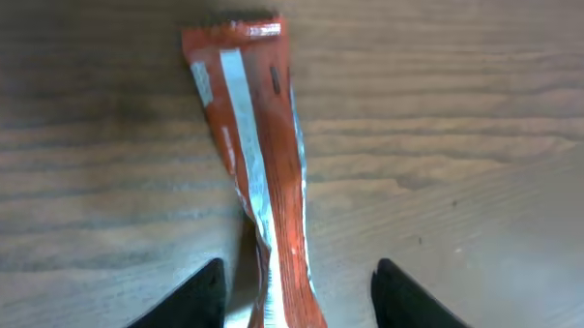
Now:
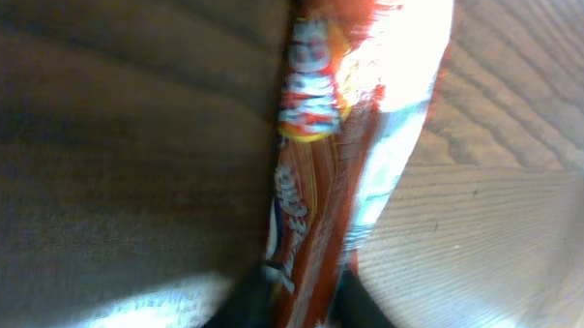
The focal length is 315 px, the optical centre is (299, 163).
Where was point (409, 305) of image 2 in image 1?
hidden
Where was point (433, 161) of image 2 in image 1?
[386, 196]
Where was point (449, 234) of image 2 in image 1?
[441, 243]
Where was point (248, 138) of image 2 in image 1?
[234, 231]
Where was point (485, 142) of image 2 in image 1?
[441, 164]
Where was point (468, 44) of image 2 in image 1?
[377, 113]
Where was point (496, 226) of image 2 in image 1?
[507, 222]
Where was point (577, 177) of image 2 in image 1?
out of view
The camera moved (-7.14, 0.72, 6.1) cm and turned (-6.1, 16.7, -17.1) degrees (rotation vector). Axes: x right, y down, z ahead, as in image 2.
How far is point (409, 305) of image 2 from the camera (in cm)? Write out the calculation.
Same point in image 1: hidden, so can't triangulate
Depth by eye ≈ 17.9 cm
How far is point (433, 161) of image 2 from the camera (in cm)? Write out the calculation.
Same point in image 1: (386, 196)
Lens distortion: small
With the camera's turn undone = (386, 196) rotated by (6.1, -16.7, 17.1) degrees = (285, 172)
Shift in x = 285 - 433 = -148 px
Pixels from centre = 285 - 299 = -14 px
Depth = (focal length × move right - pixels from centre × move ahead) / shift = (315 × (-7.14) - (-14) × 6.1) / (-148) = (-2249.1 - (-85.4)) / (-148) = -2163.7 / (-148) = 14.6 cm
